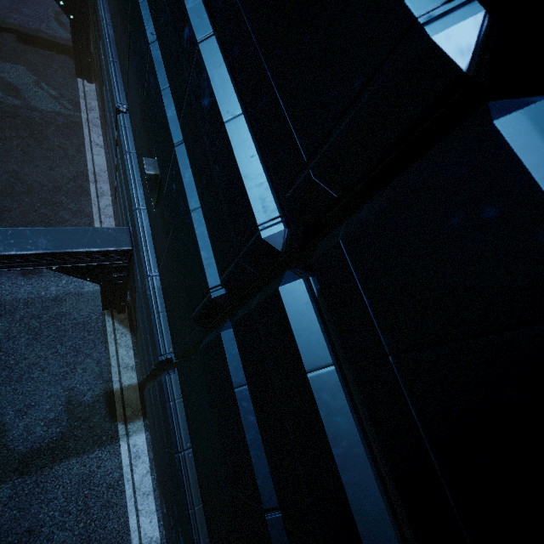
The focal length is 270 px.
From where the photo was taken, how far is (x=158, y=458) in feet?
19.6

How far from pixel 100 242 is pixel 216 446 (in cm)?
490

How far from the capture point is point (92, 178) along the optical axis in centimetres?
1160

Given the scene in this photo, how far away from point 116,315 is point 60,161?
704cm

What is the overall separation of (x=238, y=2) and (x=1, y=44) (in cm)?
1848

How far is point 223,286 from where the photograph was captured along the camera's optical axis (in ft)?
6.34

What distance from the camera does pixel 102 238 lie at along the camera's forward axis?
233 inches

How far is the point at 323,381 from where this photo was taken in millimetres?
1176

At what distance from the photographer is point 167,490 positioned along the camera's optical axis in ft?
17.8

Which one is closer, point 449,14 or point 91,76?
point 449,14

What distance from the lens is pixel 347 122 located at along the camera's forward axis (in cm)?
89

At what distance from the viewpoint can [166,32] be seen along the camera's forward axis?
2.48 metres

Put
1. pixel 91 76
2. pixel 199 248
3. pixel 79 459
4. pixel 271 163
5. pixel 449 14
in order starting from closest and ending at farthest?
pixel 449 14 < pixel 271 163 < pixel 199 248 < pixel 79 459 < pixel 91 76

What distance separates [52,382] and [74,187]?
7487mm

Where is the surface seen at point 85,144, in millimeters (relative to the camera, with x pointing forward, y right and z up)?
(12117, -8312, 5661)

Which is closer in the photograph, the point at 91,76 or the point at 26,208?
the point at 26,208

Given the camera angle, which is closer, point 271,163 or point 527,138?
point 527,138

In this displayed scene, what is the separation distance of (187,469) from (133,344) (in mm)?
6714

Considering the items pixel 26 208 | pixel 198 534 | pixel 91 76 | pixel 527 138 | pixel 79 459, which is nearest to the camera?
pixel 527 138

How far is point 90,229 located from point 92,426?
20.8ft

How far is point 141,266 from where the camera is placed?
533 centimetres

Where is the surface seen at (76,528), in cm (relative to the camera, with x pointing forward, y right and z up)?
(732, -525, -690)

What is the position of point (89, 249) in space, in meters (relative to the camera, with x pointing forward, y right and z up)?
(5.71, -3.83, 0.47)
